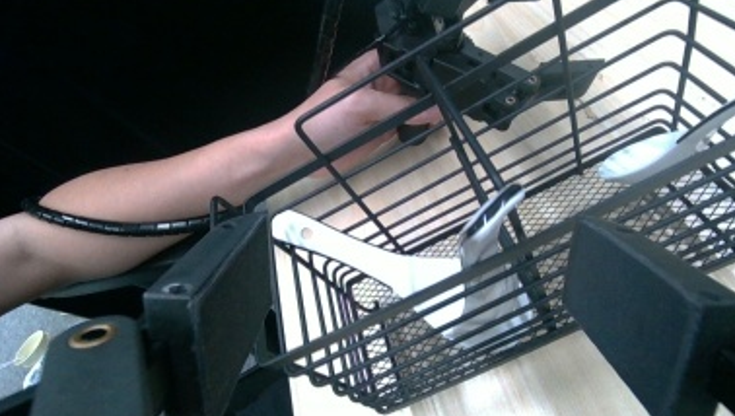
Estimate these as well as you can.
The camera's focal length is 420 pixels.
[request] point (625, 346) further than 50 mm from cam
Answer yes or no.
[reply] Yes.
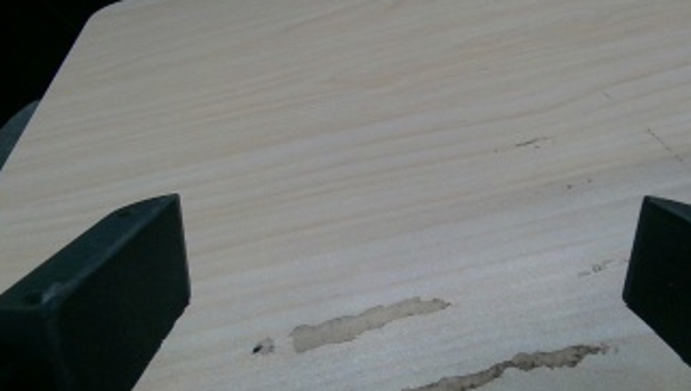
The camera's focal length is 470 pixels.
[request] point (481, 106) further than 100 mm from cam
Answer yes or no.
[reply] Yes.
